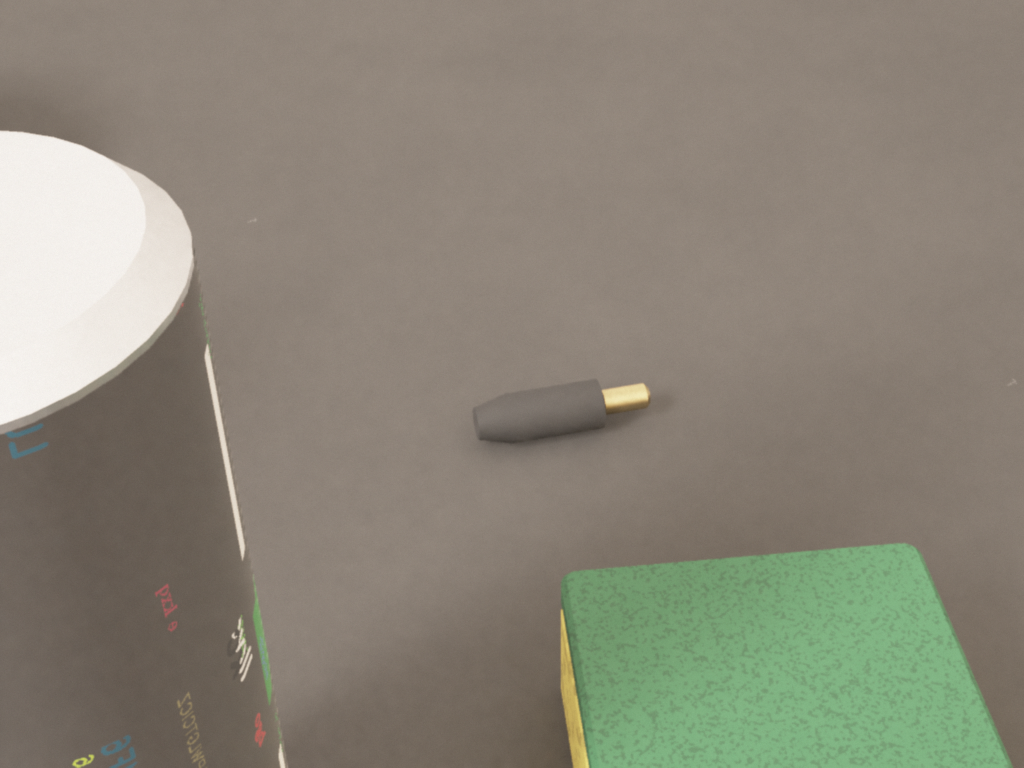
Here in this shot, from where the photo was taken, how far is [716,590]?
0.255 metres

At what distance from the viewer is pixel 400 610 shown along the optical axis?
292mm

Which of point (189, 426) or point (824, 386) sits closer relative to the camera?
point (189, 426)

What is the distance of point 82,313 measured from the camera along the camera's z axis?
142 millimetres

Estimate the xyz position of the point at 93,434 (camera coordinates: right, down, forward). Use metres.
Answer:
(-0.039, 0.005, 0.143)

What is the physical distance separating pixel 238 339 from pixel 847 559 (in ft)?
0.531

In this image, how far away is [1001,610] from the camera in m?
0.289

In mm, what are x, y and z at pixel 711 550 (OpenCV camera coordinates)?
(39, 33, 303)

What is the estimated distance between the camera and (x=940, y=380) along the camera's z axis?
34.3cm

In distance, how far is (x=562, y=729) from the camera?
27.0 cm

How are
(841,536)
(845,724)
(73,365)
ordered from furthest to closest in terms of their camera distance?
1. (841,536)
2. (845,724)
3. (73,365)

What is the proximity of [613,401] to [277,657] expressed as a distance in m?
0.092

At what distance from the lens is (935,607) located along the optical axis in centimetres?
25.1

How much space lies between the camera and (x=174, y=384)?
0.152 meters

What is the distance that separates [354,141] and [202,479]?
0.918 feet

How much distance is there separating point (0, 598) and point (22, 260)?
0.107ft

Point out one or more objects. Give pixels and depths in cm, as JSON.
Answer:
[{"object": "plug", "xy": [554, 410], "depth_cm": 32.3}]
